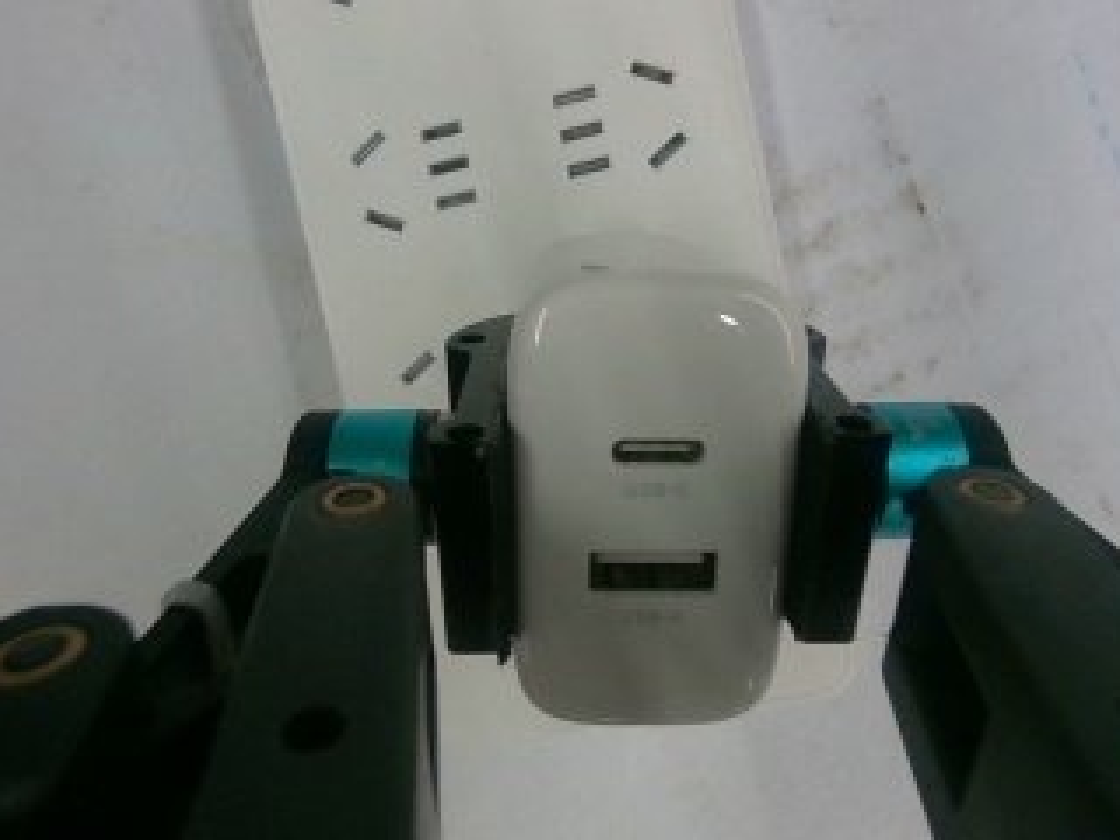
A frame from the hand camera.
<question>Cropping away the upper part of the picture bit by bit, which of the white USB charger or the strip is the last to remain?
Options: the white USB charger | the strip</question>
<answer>the white USB charger</answer>
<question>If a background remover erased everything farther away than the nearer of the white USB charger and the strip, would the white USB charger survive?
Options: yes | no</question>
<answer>yes</answer>
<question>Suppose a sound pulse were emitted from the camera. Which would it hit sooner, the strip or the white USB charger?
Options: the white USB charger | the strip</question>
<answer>the white USB charger</answer>
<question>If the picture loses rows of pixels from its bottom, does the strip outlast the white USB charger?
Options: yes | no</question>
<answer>yes</answer>
